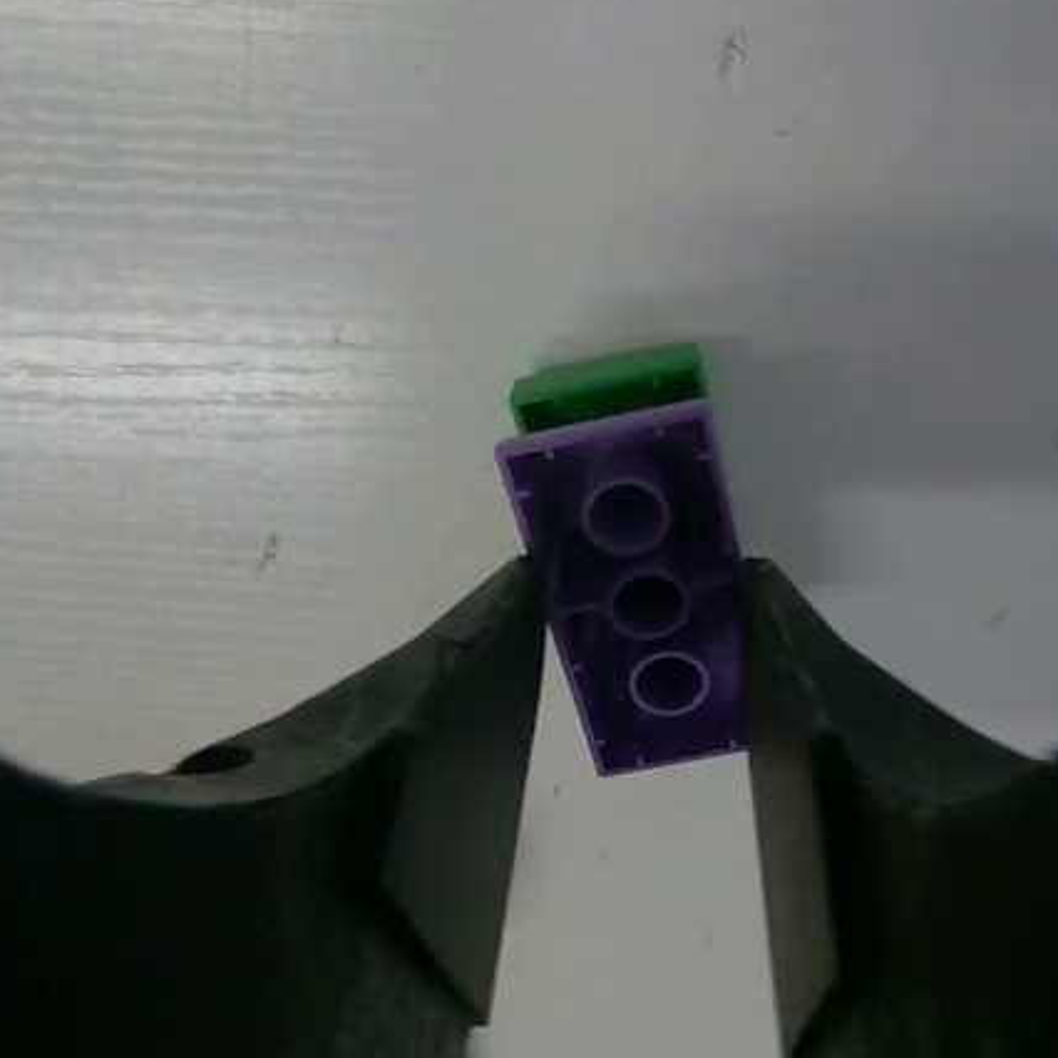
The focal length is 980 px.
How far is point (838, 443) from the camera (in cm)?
17.6
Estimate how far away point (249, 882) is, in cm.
5.1
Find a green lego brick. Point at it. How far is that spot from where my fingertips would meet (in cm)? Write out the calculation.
Where the fingertips would meet: at (637, 578), depth ≈ 14.9 cm
Green lego brick: at (634, 381), depth ≈ 16.0 cm
Forward = object depth - fingertip depth = 16.0 - 14.9 = 1.1 cm
Right of the fingertips ≈ -0.1 cm
Down from the fingertips ≈ -3.1 cm
Straight-line distance = √(forward² + right² + down²) = √(1.1² + (-0.1)² + (-3.1)²) = 3.3 cm
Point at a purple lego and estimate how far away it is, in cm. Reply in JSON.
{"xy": [622, 510], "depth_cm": 15.1}
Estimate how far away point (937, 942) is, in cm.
4.4
